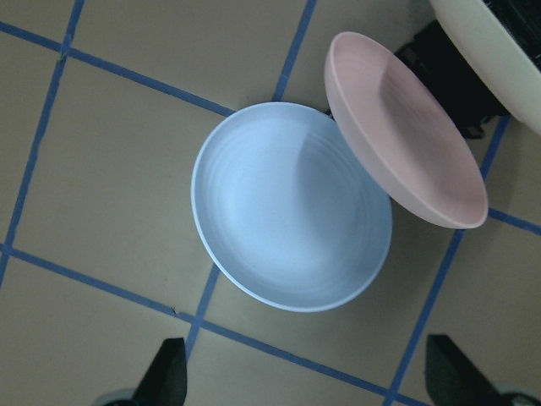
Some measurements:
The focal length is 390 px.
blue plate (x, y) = (292, 207)
